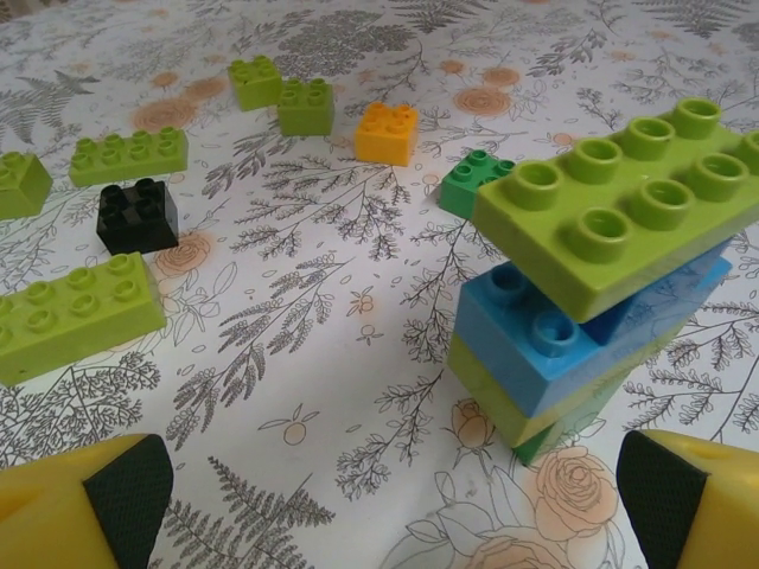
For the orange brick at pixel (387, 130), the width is 3.3 cm.
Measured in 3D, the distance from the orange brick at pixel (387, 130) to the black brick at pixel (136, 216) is 14.0 cm.
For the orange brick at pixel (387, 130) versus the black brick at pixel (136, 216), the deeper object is the orange brick.
